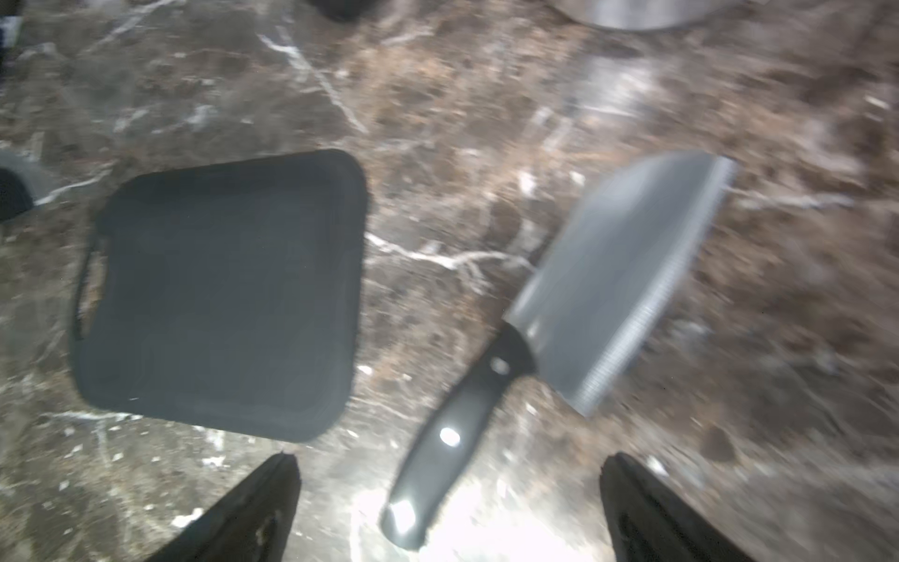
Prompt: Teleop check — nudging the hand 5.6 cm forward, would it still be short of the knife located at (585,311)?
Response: yes

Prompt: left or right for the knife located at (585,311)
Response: right

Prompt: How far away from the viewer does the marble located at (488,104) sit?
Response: around 21.3 cm

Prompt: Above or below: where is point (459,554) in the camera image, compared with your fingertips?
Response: below

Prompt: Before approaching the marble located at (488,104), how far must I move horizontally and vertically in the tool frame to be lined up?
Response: right 2.8 cm; up 9.5 cm

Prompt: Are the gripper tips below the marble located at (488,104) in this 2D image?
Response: yes

